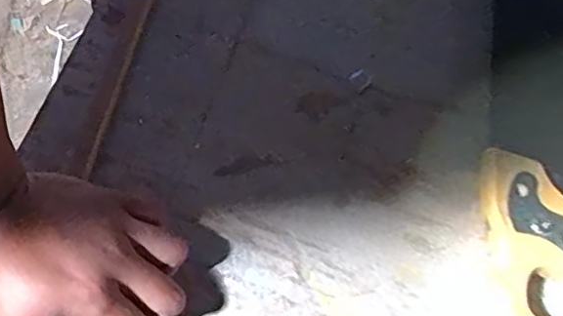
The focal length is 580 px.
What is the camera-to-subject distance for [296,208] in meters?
0.403

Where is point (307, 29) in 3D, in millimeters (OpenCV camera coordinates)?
(16, -102, 475)

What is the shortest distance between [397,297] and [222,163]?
0.136 metres

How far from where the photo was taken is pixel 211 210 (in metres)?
0.386

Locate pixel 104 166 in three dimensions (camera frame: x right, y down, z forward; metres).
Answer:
(-0.124, 0.006, 0.388)

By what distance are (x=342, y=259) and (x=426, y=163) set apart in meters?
0.091

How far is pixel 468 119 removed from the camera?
44.8cm

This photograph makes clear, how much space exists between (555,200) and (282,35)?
20.9 centimetres

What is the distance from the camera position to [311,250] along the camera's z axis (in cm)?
39.3

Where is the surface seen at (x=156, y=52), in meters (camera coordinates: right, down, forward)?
(-0.096, -0.081, 0.432)

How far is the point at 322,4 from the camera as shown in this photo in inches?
19.16

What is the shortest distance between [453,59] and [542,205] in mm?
119

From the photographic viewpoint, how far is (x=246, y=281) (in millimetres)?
377

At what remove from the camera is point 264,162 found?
1.359ft

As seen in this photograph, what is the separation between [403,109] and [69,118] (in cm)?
23.8

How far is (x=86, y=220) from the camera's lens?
32.1 cm

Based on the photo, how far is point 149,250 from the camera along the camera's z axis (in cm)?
33.6
